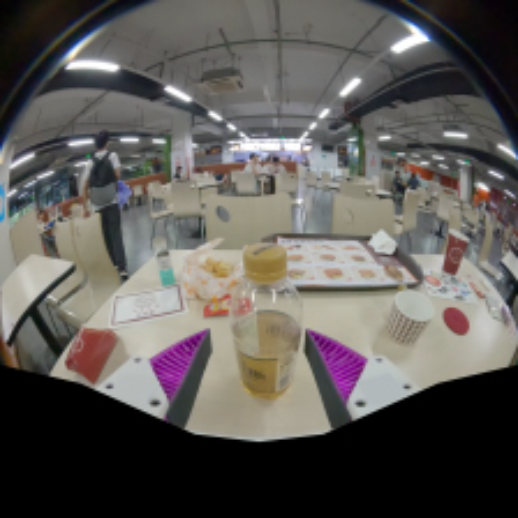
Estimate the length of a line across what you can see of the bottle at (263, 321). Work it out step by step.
Actual size ~ 5.4 cm
Edges: (230, 321), (301, 321)
Apparent size = 301 - 230 = 71 px
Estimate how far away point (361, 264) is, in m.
0.46
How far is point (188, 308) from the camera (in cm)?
34.7
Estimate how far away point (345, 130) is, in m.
5.78
